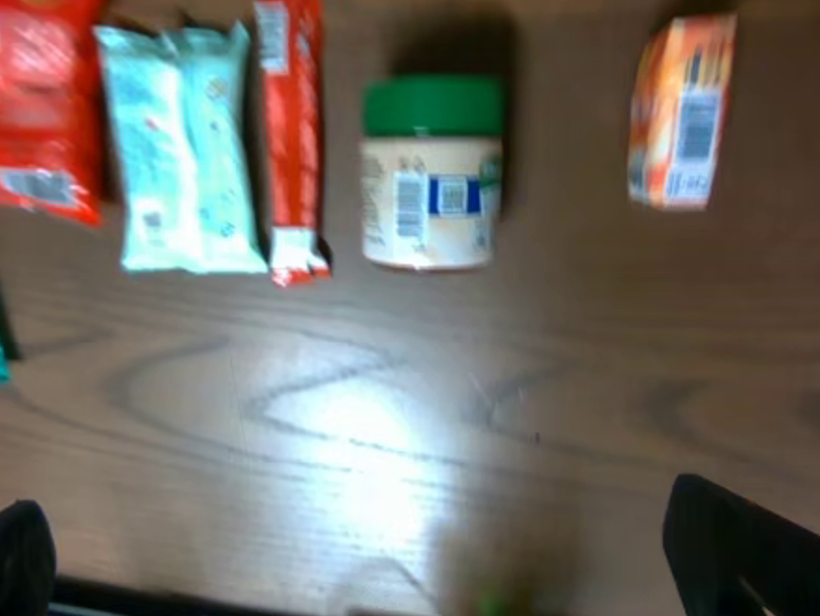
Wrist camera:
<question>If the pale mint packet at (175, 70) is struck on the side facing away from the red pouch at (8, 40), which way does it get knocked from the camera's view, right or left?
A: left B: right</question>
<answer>A: left</answer>
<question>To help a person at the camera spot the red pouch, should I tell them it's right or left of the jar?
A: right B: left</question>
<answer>B: left</answer>
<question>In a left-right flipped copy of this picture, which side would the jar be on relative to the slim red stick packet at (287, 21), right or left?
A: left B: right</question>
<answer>A: left</answer>
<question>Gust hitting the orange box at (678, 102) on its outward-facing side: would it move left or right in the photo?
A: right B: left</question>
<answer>B: left</answer>
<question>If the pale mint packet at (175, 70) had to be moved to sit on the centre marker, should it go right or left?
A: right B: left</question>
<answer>A: right</answer>
